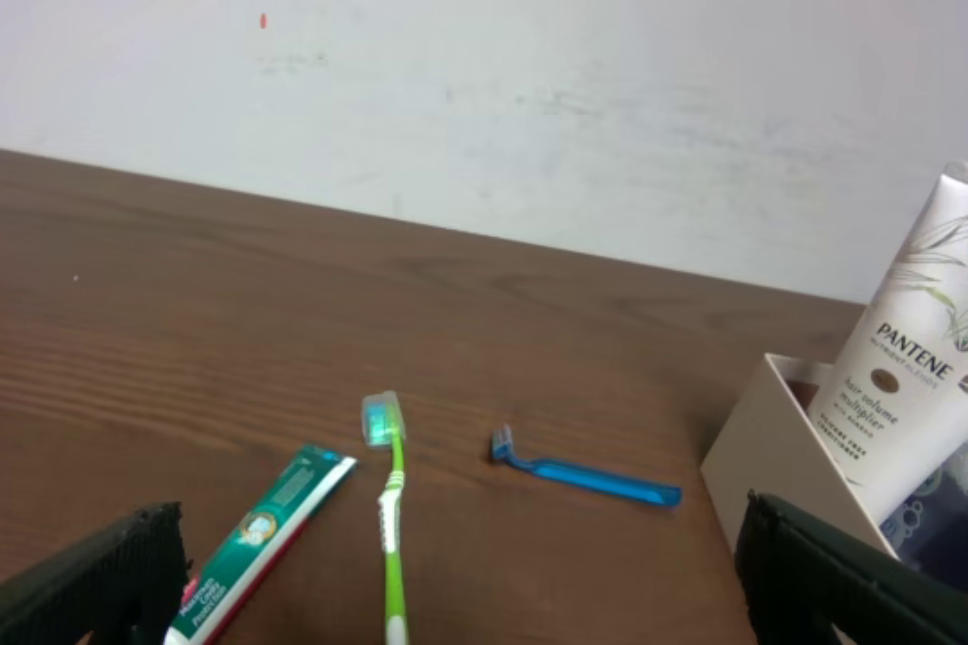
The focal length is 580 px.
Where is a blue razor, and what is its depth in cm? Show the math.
Pixel: (628, 486)
Opposite edges: (492, 439), (674, 506)
Span in the image = √((674 − 492)² + (506 − 439)²) = 194 px
Real span ≈ 11.0 cm
Distance from the camera = focal length × real span ÷ span in the image = 580 × 11.0 ÷ 194 = 32.9 cm
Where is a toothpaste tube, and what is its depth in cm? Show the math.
Pixel: (241, 563)
Opposite edges: (233, 530), (274, 563)
Span in the image = √((274 − 233)² + (563 − 530)²) = 53 px
Real span ≈ 2.3 cm
Distance from the camera = focal length × real span ÷ span in the image = 580 × 2.3 ÷ 53 = 25.2 cm
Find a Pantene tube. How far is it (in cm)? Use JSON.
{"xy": [925, 373], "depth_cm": 22.7}
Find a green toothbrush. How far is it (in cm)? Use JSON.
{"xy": [384, 430], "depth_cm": 33.4}
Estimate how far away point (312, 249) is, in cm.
52.7
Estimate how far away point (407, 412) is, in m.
0.367
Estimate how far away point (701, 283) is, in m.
0.615
